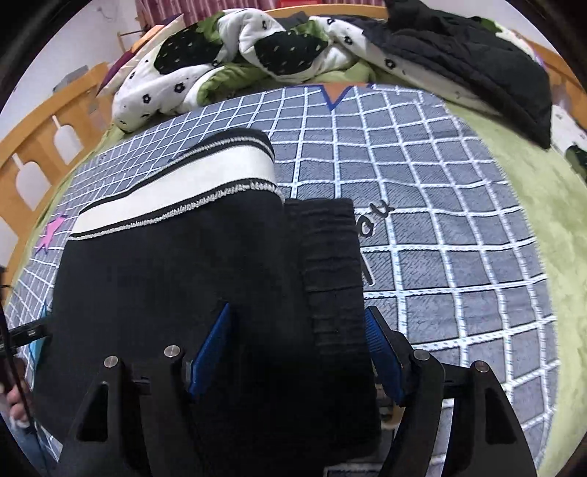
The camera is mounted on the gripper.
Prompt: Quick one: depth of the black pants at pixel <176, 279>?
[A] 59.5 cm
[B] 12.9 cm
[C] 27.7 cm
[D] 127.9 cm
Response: B

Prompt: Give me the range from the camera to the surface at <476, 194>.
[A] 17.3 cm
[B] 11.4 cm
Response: A

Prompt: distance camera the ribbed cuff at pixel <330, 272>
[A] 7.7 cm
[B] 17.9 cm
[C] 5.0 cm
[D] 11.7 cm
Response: D

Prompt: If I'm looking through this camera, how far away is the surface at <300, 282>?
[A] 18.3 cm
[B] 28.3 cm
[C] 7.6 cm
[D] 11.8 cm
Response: D

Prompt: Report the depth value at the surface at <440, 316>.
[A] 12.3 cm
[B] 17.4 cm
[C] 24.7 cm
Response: A

